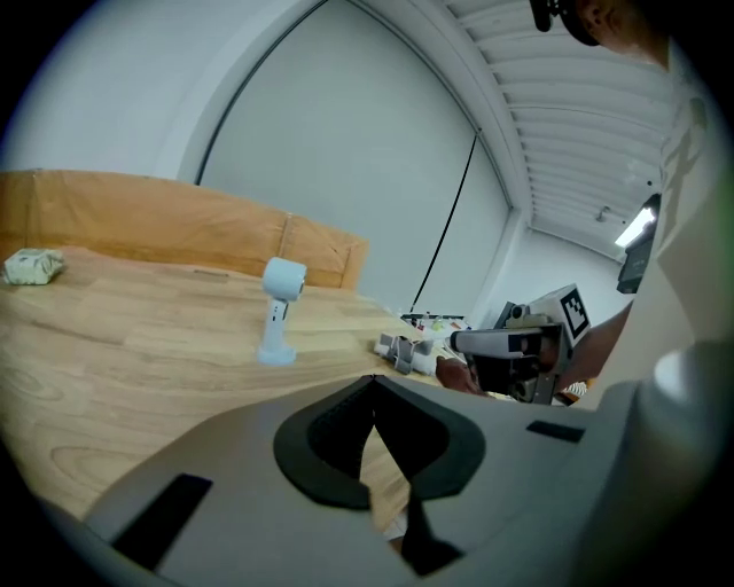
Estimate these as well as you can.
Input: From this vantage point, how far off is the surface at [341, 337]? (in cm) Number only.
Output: 43.8
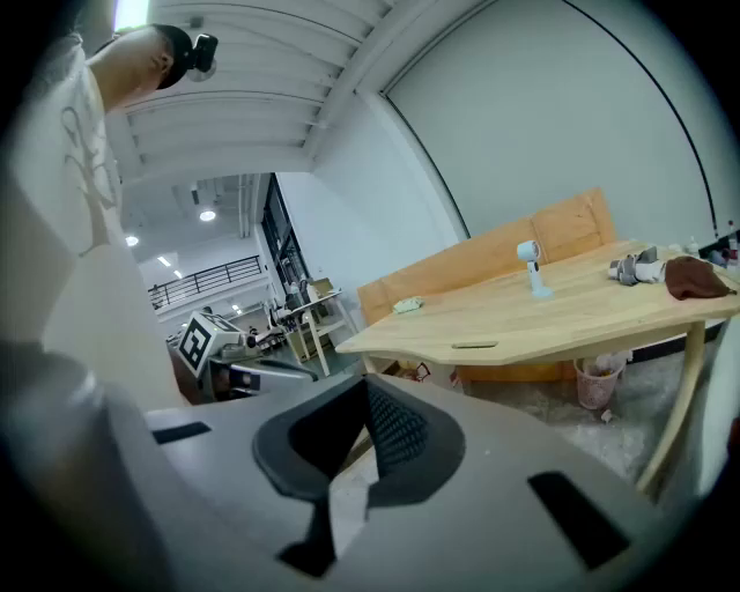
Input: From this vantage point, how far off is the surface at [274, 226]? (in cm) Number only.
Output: 472.9
